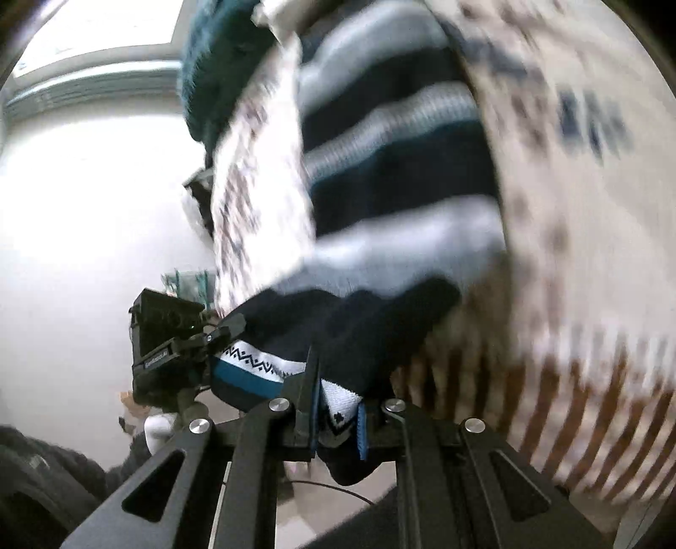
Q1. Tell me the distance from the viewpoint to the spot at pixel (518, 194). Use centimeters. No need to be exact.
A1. 17

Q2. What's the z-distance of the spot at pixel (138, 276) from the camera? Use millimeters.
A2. 1526

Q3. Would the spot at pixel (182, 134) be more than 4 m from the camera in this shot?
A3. no

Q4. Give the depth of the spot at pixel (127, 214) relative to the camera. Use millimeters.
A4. 1454

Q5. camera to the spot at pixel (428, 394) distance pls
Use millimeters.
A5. 255

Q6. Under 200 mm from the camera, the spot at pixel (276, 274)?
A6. no

